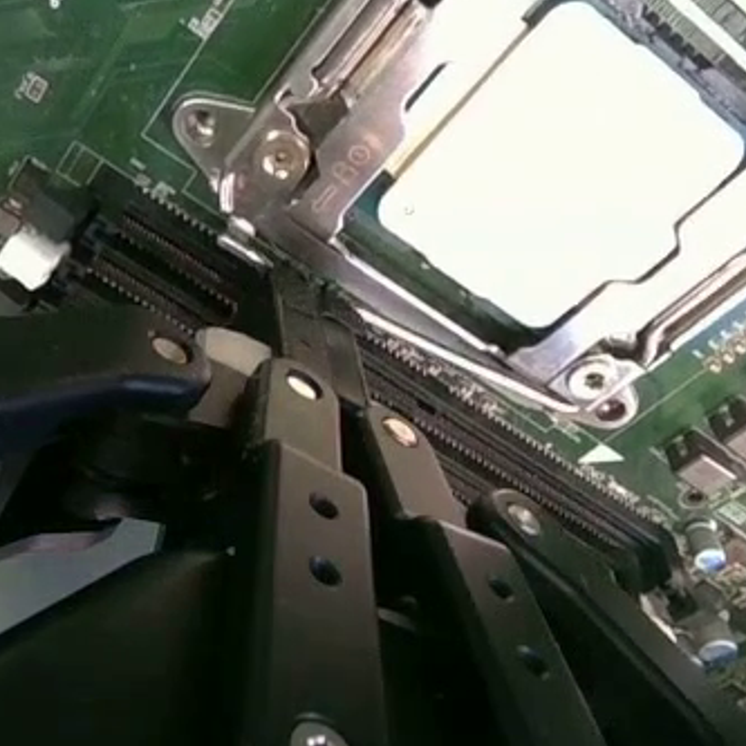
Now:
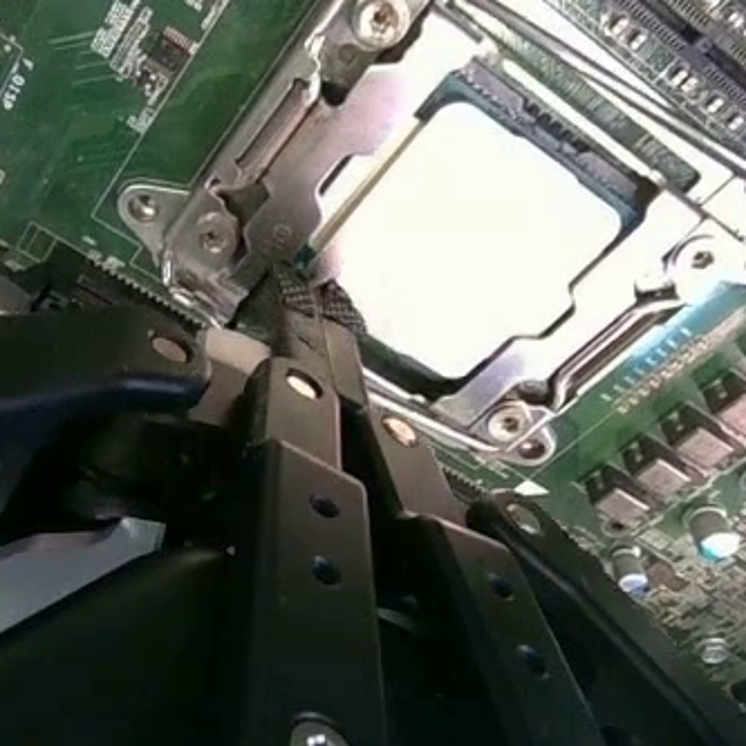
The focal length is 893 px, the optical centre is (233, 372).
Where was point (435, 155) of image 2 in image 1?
[540, 65]
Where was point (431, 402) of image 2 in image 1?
[507, 354]
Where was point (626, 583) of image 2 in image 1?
[702, 559]
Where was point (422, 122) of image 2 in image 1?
[528, 26]
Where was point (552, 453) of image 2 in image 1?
[632, 415]
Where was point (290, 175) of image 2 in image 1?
[373, 88]
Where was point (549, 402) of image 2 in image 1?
[638, 356]
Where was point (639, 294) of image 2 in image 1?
out of view
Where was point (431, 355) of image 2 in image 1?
[509, 302]
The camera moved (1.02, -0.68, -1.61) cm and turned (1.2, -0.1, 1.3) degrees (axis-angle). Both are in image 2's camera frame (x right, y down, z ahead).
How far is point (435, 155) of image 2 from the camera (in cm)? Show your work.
In image 1: (540, 65)
Lens distortion: small
Without the rotation = (540, 65) rotated by (-1.2, 0.1, -1.3) degrees = (533, 79)
Disparity in x = 533 - 435 = 98 px
Pixels from centre = 533 - 233 = 300 px
Depth = (focal length * move right - pixels from centre * move ahead) / disparity = (893 * 1.02 - 300 * (-1.61)) / 98 = (910.86 - (-483)) / 98 = 1393.86 / 98 = 14.2 cm
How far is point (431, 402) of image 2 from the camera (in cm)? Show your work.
In image 1: (507, 354)
Lens distortion: small
Without the rotation = (507, 354) rotated by (-1.2, 0.1, -1.3) degrees = (508, 366)
Disparity in x = 508 - 431 = 77 px
Pixels from centre = 508 - 233 = 275 px
Depth = (focal length * move right - pixels from centre * move ahead) / disparity = (893 * 1.02 - 275 * (-1.61)) / 77 = (910.86 - (-442.75)) / 77 = 1353.61 / 77 = 17.6 cm
